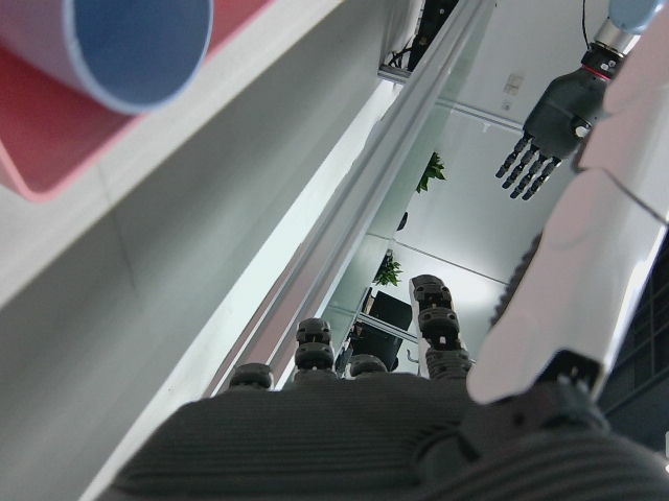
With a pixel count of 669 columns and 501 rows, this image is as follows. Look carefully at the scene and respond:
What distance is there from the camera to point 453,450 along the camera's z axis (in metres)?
0.09

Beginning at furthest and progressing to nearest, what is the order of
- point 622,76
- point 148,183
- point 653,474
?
point 148,183
point 622,76
point 653,474

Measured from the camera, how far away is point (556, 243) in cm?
8.9

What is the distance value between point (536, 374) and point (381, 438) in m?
0.03

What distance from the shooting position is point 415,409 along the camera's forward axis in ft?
0.32

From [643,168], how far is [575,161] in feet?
0.04

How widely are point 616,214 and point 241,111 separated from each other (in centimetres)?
51.0

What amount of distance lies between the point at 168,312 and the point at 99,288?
0.14m

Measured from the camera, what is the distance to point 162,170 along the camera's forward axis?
1.484 ft

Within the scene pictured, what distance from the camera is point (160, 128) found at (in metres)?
0.43

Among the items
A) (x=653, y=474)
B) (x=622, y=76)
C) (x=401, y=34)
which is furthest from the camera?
(x=401, y=34)

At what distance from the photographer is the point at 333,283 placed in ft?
1.43

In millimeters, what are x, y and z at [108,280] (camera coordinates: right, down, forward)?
(-207, 24, 439)

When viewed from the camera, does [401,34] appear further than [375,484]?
Yes

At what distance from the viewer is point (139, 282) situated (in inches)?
19.20

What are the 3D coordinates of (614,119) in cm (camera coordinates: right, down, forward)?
(5.2, -2.5, 9.0)

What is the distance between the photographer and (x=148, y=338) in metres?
0.54

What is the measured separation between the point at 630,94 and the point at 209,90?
439 millimetres

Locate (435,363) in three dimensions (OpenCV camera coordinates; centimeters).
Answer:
(3.9, 4.3, 19.2)

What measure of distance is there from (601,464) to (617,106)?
0.06 m

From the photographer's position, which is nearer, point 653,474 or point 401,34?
point 653,474

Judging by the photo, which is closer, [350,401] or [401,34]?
[350,401]

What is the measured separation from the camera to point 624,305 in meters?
0.08
